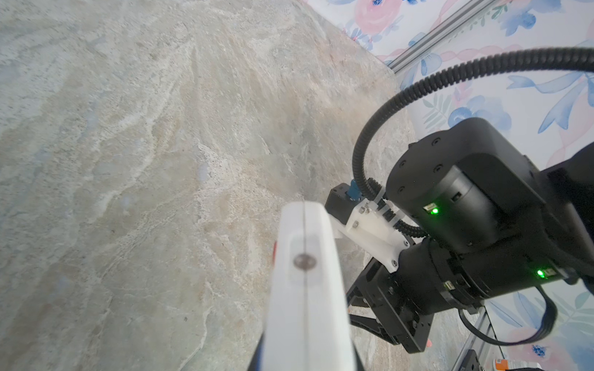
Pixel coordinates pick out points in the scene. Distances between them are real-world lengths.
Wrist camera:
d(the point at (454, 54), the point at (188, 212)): 83.7 cm
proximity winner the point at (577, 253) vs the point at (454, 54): The point at (577, 253)
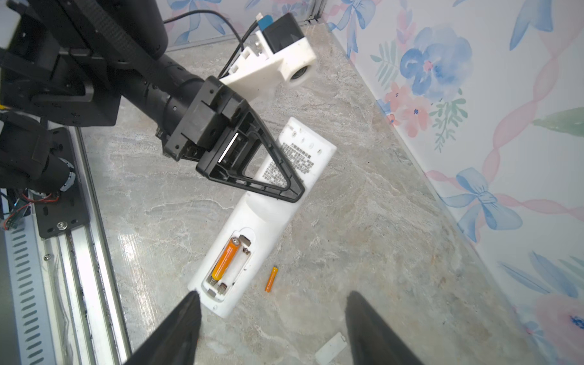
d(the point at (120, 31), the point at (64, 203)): 40.4 cm
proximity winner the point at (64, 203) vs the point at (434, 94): The point at (64, 203)
